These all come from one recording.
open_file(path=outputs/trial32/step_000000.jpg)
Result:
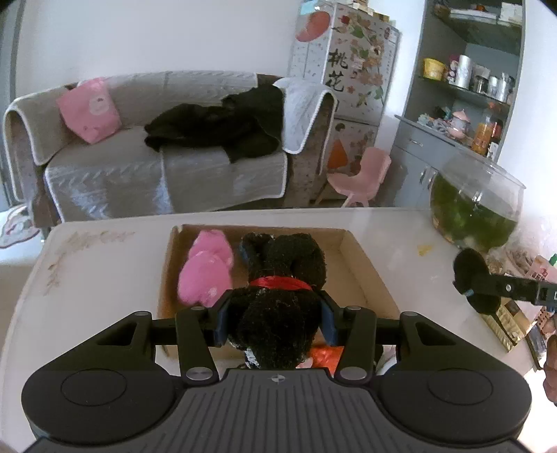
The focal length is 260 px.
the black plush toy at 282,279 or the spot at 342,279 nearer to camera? Looks like the black plush toy at 282,279.
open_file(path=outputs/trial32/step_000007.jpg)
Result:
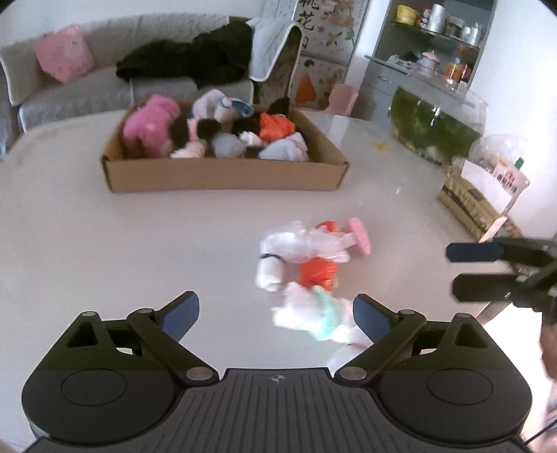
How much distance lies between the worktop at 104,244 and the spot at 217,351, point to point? About 0.162 metres.
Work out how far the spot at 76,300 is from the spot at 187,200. Roughly 0.176 metres.
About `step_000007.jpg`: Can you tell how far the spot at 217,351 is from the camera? It's 0.187 metres away.
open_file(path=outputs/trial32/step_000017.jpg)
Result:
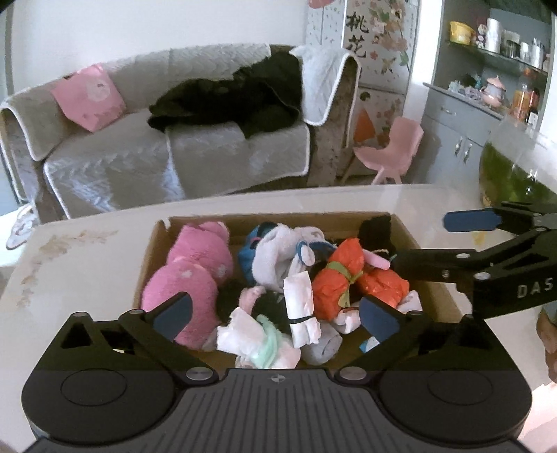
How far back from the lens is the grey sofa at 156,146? It's 0.904 metres away.
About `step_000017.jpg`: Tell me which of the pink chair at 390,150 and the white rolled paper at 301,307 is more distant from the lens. Looks like the pink chair.
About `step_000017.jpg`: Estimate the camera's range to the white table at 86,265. Roughly 0.310 metres from the viewpoint.
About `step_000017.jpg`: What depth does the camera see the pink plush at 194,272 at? Approximately 0.230 metres.
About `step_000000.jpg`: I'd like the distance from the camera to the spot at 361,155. It's 1.638 metres away.
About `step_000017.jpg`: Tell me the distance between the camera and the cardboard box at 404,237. It's 0.325 metres away.
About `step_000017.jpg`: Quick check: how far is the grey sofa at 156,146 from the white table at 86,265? Close to 0.743 metres.
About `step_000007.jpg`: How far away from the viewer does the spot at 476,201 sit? Looks like 0.390 metres.
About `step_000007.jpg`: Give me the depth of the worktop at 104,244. It's roughly 0.229 metres from the lens.
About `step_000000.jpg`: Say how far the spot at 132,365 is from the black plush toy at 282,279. About 0.089 metres apart.
